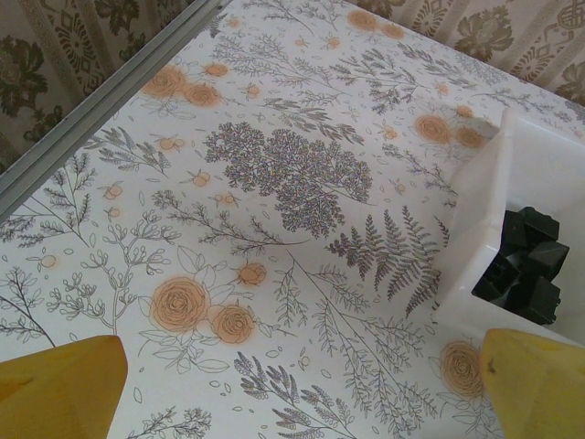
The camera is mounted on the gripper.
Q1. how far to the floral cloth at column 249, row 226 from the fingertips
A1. 8.0 inches in a straight line.

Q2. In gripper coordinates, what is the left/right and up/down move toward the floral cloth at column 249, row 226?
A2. The in-plane displacement from the gripper axis to the floral cloth at column 249, row 226 amounts to 1.6 inches left and 2.3 inches down.

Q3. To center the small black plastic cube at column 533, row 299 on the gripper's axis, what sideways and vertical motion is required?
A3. The gripper should go 6.9 inches right and 3.8 inches down.

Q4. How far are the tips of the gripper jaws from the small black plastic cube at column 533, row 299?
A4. 9.7 inches from the fingertips.

